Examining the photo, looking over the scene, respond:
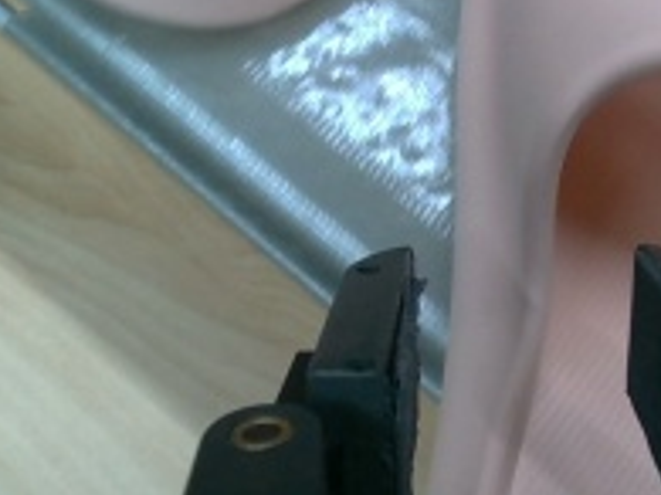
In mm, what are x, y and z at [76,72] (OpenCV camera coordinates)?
(-127, -89, 406)

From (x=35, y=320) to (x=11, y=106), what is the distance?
11.3 cm

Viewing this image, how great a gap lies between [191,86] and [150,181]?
62 mm

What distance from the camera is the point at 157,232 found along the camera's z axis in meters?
0.385

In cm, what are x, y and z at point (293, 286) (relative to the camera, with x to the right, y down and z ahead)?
(-1.7, 1.9, 37.0)

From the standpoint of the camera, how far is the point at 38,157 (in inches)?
15.85

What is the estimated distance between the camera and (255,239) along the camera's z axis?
37.7 centimetres

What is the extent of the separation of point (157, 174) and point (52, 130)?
6.0cm

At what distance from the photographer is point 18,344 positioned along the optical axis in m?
0.380

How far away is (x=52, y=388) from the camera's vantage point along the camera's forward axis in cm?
37.3

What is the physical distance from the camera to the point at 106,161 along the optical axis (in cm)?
39.8

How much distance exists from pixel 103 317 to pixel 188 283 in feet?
0.139

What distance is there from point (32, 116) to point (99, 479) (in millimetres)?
186

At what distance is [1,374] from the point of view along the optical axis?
377mm

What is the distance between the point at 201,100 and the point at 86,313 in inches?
4.65

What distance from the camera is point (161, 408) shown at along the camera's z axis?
364 mm

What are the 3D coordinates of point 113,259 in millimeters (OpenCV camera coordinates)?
(-103, 6, 385)

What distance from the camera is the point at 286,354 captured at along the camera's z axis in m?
0.362
